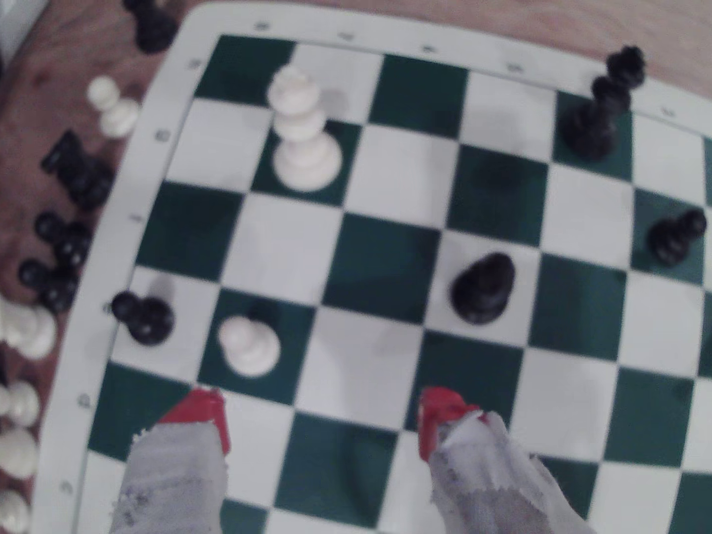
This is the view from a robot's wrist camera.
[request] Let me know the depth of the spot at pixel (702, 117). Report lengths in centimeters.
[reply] 23 centimeters
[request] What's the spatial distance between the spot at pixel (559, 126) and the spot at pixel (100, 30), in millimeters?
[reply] 222 millimeters
